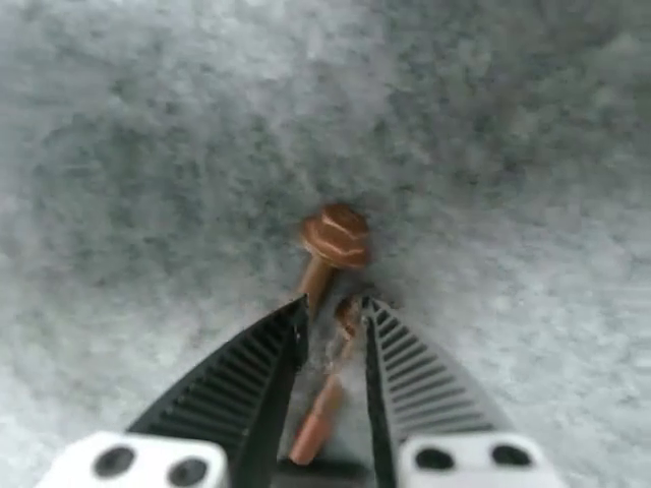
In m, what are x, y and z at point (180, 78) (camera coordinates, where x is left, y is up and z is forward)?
(0.039, 0.044, 0.123)

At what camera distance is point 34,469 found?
19.6 centimetres

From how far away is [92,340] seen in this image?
16.2cm

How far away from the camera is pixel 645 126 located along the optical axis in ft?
0.364

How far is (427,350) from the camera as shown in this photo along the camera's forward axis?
4.04 inches

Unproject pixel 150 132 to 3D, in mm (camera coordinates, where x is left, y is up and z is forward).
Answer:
(50, 32, 130)

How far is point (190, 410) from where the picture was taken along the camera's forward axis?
8.6cm

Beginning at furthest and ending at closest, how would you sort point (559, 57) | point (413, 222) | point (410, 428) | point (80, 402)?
point (80, 402) → point (413, 222) → point (559, 57) → point (410, 428)

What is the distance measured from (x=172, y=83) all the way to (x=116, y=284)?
0.069 metres

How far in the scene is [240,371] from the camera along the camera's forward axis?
0.099 meters

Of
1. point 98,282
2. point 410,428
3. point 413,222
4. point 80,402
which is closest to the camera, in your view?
point 410,428

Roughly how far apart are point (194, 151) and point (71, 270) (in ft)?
0.206

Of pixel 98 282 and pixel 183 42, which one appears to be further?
pixel 98 282

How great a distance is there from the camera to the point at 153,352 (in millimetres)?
160

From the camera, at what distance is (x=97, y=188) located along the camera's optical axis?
0.139 meters

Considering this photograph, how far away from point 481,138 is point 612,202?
3.8cm

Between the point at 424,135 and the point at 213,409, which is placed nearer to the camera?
the point at 213,409

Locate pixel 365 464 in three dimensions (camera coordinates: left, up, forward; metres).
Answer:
(-0.014, -0.078, 0.163)

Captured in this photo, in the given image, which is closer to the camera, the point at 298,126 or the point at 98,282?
the point at 298,126

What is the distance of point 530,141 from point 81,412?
7.17 inches

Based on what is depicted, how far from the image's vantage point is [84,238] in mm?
147

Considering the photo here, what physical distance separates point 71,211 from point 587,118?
0.148 meters

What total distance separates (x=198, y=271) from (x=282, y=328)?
43mm
